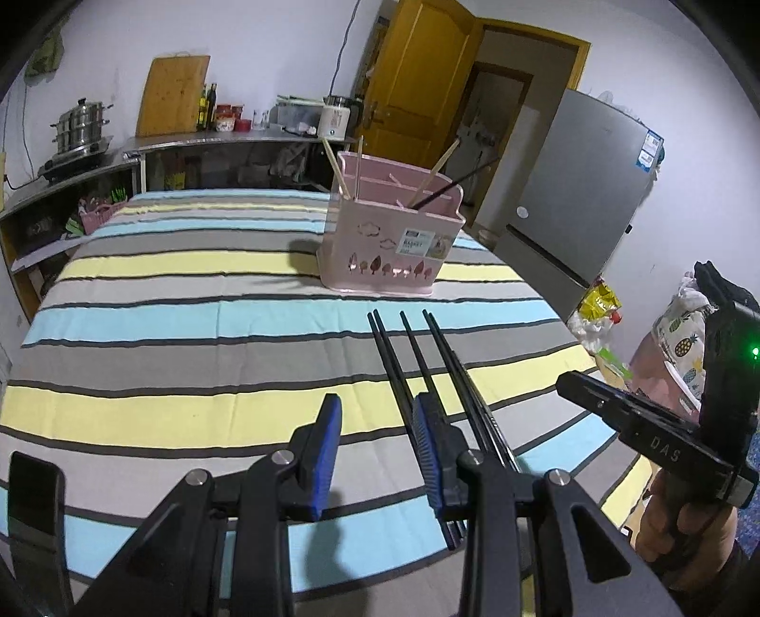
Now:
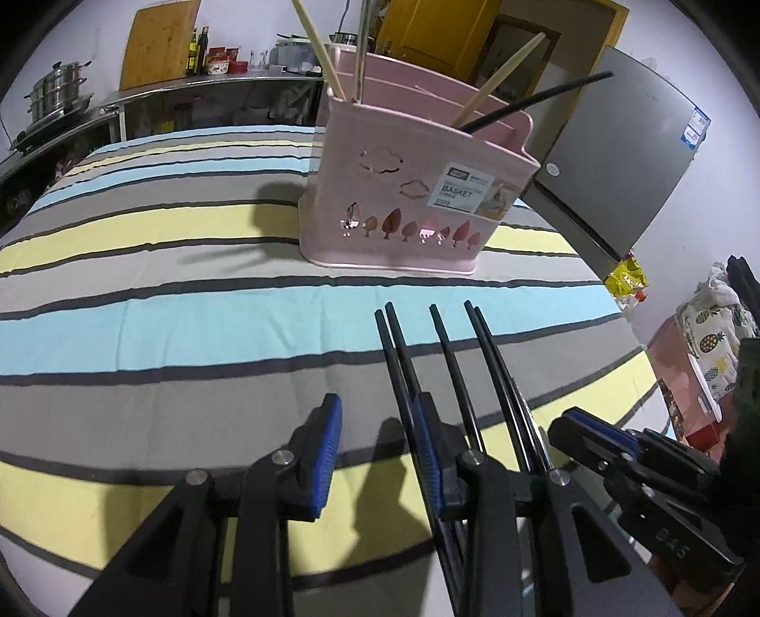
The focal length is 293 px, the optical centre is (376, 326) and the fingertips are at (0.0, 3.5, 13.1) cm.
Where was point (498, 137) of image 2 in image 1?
[439, 206]
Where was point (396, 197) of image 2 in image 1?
[378, 249]
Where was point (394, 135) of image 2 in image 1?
[375, 215]
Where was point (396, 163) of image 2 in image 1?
[376, 230]
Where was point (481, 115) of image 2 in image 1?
[429, 193]
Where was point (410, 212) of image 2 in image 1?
[386, 257]
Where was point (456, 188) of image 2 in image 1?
[412, 242]
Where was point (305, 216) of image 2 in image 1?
[322, 261]
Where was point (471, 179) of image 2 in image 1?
[420, 236]
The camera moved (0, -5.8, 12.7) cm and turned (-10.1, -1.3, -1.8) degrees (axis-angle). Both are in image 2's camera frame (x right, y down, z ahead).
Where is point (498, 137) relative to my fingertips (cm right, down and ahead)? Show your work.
Match in image 1: (439, 206)
Lens distortion: too large to triangulate
Depth ≈ 17.5 cm
Right of the camera ≈ 9.3 cm
Down from the camera ≈ -14.4 cm
Offset = (right, down, depth) − fingertips = (9.3, -14.4, 17.5) − (0.0, 3.5, 13.1) = (9.3, -17.9, 4.4) cm
Would closing now pinch that exact spot? no
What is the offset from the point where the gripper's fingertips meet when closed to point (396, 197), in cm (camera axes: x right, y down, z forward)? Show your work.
Match in image 1: (378, 249)
Lens distortion: small
Corrected for the turn = (378, 249) rotated by (10.1, 1.3, 1.8) degrees = (388, 191)
Disparity in x = 388 − 396 = -8 px, too small to triangulate
Depth ≈ 16.5 cm
Right of the camera ≈ 1.3 cm
Down from the camera ≈ -7.8 cm
Offset = (right, down, depth) − fingertips = (1.3, -7.8, 16.5) − (0.0, 3.5, 13.1) = (1.3, -11.3, 3.4) cm
Would closing now pinch that exact spot? no
